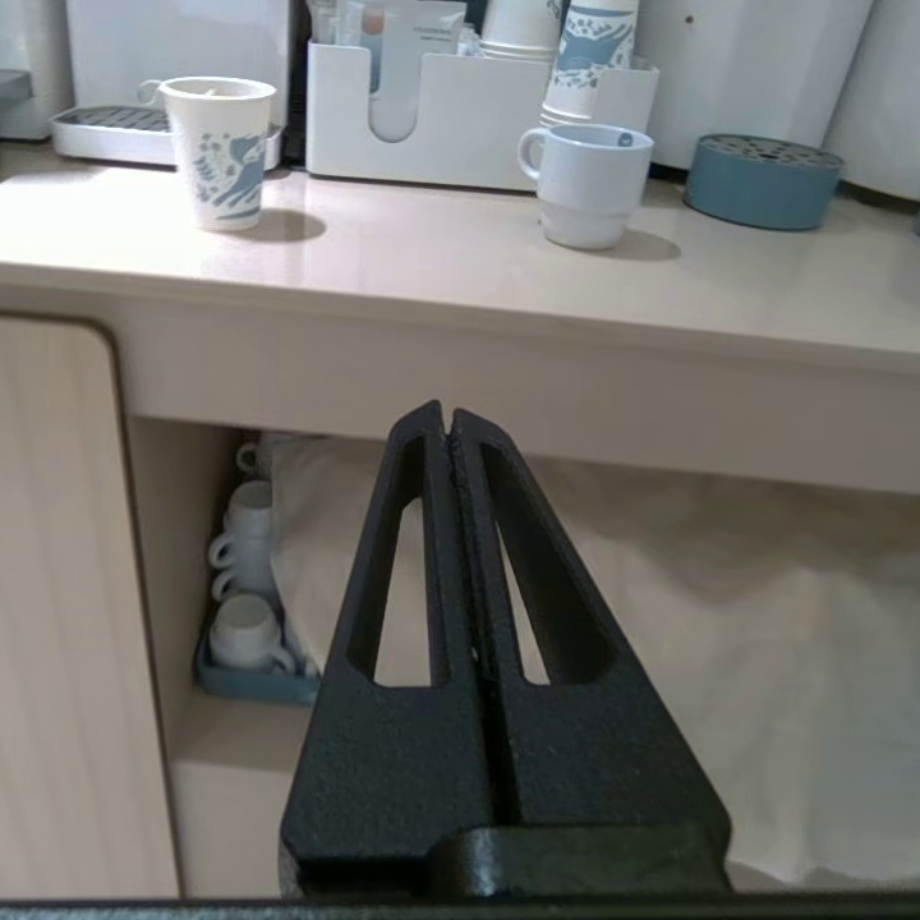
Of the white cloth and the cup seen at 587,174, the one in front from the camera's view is the cup.
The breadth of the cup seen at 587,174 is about 74 millimeters.
